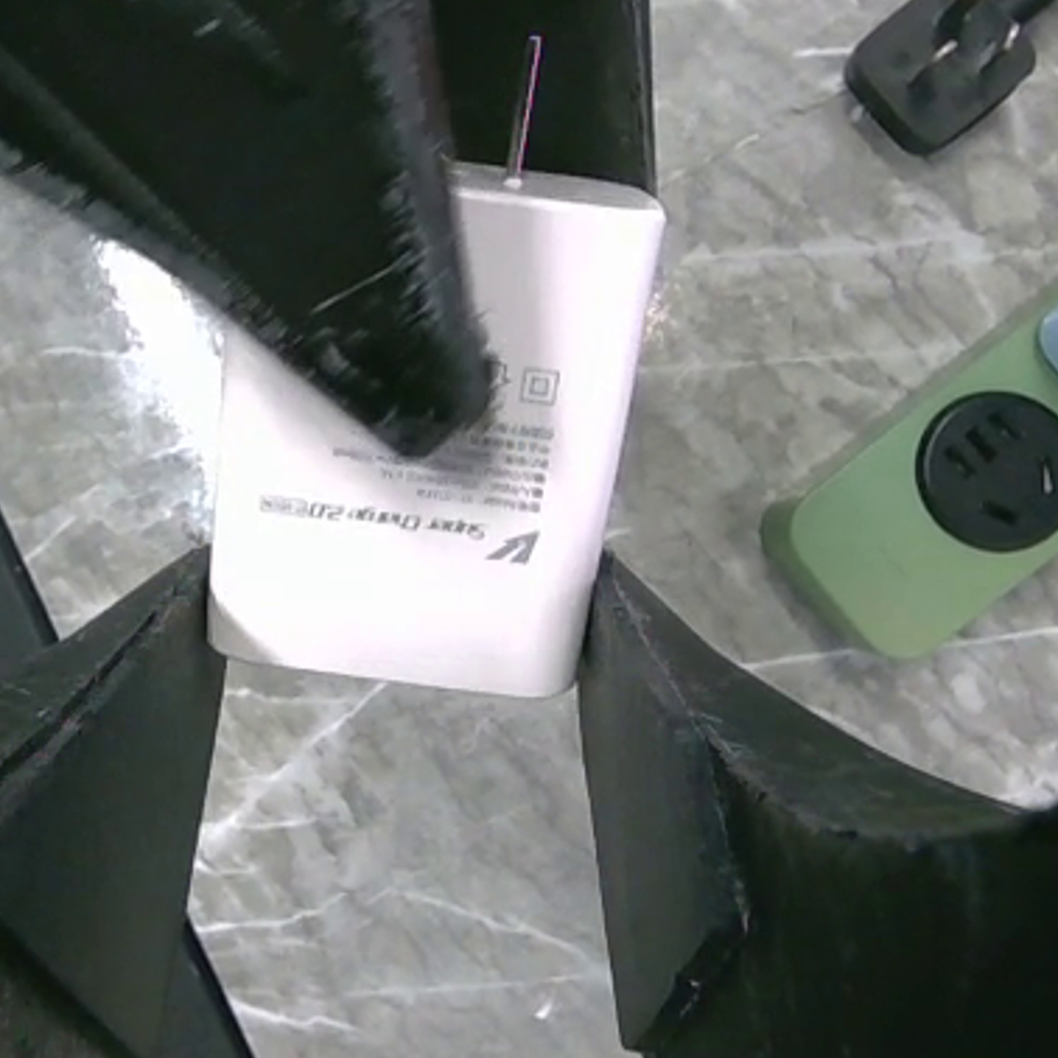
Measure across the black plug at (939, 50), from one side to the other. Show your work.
Actual span ≈ 3.2 cm
Edge pixels: (904, 9), (989, 110)
Span in pixels = √((989 − 904)² + (110 − 9)²) = 132 px
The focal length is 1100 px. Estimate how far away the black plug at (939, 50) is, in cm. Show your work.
Distance from the camera = focal length × actual span ÷ span in pixels = 1100 × 3.2 ÷ 132 = 26.7 cm
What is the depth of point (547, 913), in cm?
28.0
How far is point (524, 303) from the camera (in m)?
0.11
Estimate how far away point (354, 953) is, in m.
0.28
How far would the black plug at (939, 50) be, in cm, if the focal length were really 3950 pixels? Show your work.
Distance from the camera = focal length × actual span ÷ span in pixels = 3950 × 3.2 ÷ 132 = 95.8 cm
